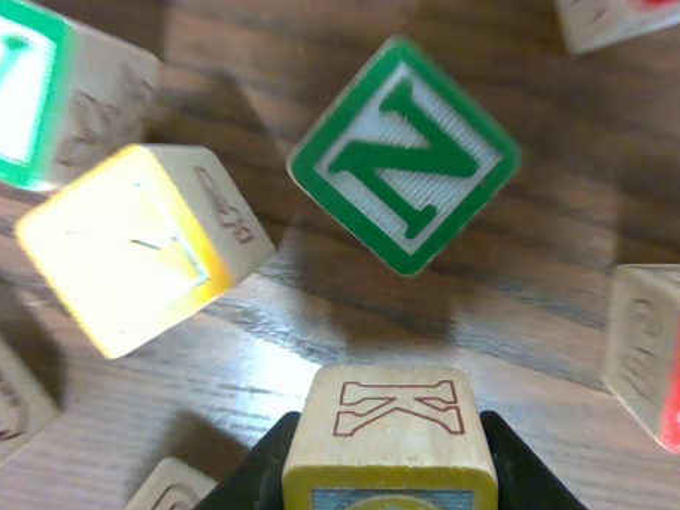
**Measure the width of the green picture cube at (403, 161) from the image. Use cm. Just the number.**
3.0

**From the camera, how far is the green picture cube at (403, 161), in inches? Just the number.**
3.2

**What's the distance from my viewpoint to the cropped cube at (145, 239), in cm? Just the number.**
8.6

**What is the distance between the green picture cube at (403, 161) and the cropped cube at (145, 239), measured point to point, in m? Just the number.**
0.048

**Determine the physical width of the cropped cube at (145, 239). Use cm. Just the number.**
4.1

